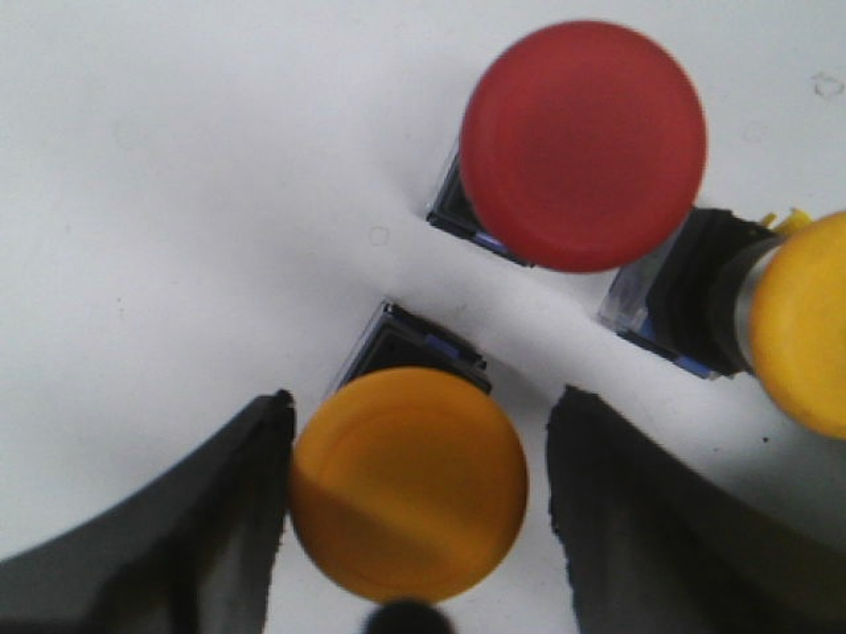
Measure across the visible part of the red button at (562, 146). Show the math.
Real span ~ 3.8 cm
Edges: (460, 146), (705, 146)
Span in the image = 705 - 460 = 245 px
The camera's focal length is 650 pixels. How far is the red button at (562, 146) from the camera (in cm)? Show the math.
Depth = focal length * real span / span in the image = 650 * 3.8 / 245 = 10.1 cm
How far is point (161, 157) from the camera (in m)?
0.167
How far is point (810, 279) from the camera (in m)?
0.103
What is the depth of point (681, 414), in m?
0.183
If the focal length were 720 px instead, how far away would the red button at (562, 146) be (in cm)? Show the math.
Depth = focal length * real span / span in the image = 720 * 3.8 / 245 = 11.2 cm
